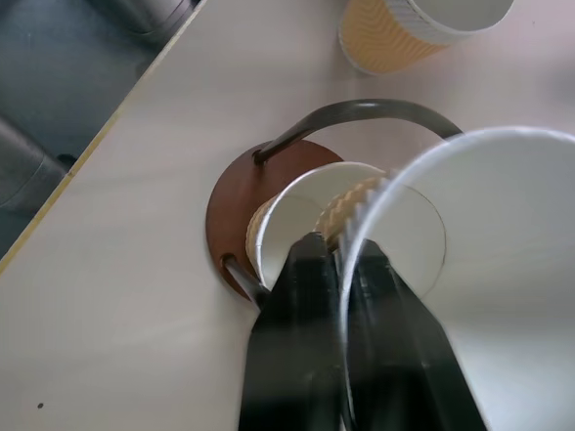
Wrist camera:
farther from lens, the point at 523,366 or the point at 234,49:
the point at 234,49
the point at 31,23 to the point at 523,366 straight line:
107.7 centimetres
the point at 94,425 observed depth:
21.5 centimetres
